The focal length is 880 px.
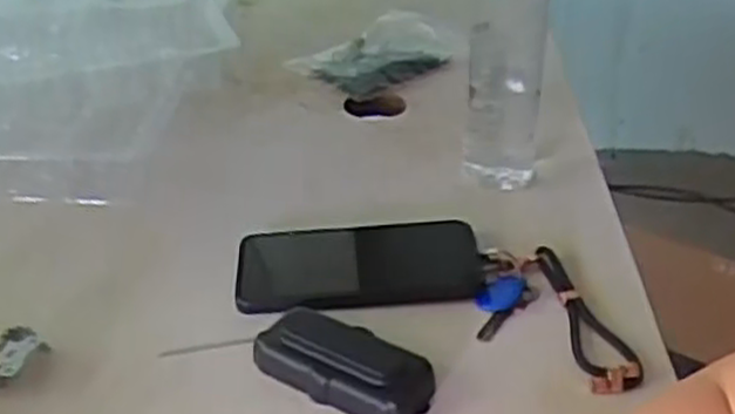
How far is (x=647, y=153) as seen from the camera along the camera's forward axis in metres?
2.353

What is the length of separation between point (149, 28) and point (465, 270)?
0.980 feet

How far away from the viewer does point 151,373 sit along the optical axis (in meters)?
0.535

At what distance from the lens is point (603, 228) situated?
0.661 m

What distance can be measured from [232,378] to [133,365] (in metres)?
0.062

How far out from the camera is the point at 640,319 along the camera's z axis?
0.564 metres

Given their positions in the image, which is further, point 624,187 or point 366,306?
point 624,187

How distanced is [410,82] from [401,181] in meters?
0.237

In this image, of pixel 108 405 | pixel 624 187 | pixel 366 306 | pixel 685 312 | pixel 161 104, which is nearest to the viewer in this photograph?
pixel 108 405

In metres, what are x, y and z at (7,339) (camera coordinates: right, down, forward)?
(-0.218, 0.080, 0.536)

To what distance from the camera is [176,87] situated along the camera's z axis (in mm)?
653

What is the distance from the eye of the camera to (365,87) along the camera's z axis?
875 mm

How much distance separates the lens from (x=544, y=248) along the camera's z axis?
624mm

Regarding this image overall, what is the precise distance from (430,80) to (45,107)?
1.415 feet

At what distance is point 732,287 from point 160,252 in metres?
0.828

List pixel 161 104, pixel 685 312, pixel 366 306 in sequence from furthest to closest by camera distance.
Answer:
pixel 685 312, pixel 161 104, pixel 366 306

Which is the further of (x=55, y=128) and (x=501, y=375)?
(x=55, y=128)

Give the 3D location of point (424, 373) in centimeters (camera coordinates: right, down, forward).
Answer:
(3.4, 9.8, 51.6)

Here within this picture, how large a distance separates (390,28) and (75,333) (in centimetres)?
52.1

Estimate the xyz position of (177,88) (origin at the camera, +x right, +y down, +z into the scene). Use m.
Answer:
(-0.141, -0.088, 0.653)

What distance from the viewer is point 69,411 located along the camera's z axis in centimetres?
49.5

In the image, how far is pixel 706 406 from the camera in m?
0.395

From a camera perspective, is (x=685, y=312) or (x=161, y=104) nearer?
(x=161, y=104)
